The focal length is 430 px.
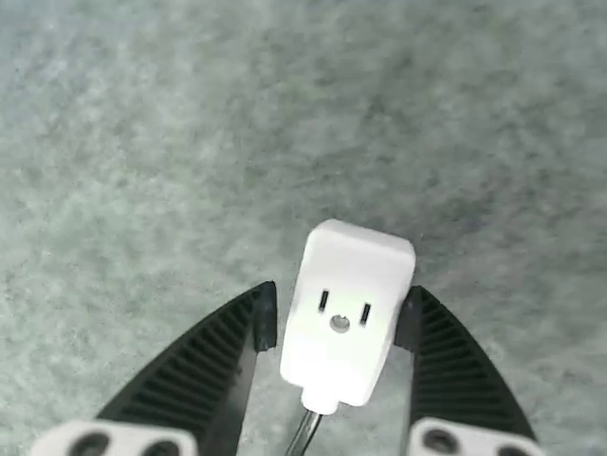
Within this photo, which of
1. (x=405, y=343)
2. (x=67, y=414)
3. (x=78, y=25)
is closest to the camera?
(x=405, y=343)

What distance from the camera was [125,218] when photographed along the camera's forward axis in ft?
0.48

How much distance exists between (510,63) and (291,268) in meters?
0.09

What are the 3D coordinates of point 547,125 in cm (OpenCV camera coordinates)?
(6.4, -2.8, 11.7)

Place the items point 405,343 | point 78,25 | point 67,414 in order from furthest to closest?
point 67,414, point 78,25, point 405,343

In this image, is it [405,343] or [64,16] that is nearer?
[405,343]

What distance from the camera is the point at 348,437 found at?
149 mm

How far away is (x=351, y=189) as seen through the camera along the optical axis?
13.0 centimetres

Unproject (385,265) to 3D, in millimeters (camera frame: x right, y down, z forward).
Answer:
(19, 10, 112)

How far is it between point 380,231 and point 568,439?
0.09 m

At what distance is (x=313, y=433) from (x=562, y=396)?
8.1 cm

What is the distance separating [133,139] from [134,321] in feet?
0.21

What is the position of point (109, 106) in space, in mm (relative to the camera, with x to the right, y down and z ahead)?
(-65, -39, 138)

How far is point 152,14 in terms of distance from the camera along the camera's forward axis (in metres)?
0.13

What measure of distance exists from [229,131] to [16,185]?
0.267ft

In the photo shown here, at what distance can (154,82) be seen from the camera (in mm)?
133

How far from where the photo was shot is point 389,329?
0.12 meters

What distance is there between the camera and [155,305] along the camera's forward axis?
0.495ft

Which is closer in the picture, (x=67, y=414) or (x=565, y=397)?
(x=565, y=397)

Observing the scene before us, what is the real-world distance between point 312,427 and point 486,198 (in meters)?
0.10

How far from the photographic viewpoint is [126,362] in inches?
6.23

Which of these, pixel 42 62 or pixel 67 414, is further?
pixel 67 414

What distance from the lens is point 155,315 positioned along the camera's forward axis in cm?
15.2
